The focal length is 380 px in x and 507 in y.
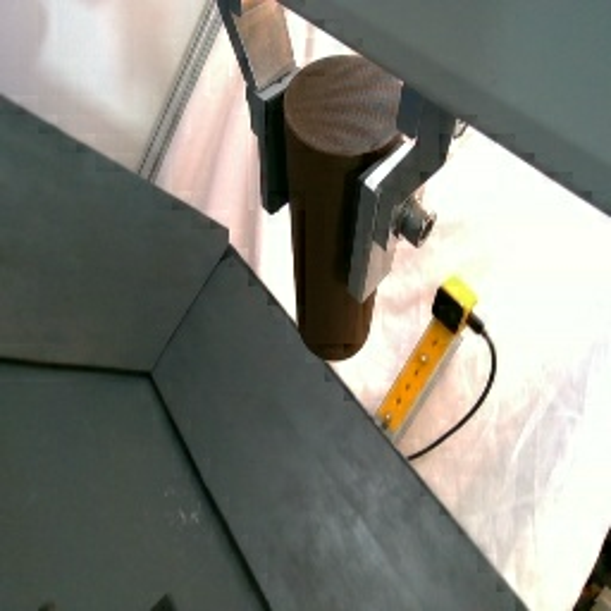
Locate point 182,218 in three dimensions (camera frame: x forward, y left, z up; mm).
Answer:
(580, 180, 105)

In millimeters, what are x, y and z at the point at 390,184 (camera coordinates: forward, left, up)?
(106, -26, 26)

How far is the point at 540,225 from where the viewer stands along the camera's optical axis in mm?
523

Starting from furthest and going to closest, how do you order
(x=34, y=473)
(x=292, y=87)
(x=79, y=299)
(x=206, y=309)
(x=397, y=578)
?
(x=206, y=309) > (x=79, y=299) > (x=397, y=578) > (x=34, y=473) > (x=292, y=87)

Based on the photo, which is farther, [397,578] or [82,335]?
[82,335]

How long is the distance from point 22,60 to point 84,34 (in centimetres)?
13.0

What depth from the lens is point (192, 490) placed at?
1.407 ft

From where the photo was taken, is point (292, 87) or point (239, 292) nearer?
point (292, 87)

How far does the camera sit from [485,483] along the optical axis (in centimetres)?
46.1

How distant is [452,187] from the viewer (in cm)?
60.0

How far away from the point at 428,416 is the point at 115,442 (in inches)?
16.45

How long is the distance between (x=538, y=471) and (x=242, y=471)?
34.0 cm

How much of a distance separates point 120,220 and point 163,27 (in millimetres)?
609

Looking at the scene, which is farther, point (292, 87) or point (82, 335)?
point (82, 335)

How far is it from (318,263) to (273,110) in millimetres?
44

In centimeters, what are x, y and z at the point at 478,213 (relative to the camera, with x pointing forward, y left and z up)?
(57.1, -27.7, 10.9)

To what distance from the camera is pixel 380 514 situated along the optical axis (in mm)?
421

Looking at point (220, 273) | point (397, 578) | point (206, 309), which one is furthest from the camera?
point (220, 273)

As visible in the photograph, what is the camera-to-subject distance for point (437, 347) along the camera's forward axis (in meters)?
0.511

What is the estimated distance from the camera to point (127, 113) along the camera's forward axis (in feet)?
2.977

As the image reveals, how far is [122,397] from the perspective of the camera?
0.461 m

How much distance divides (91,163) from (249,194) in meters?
0.364

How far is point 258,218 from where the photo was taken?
76.1 centimetres
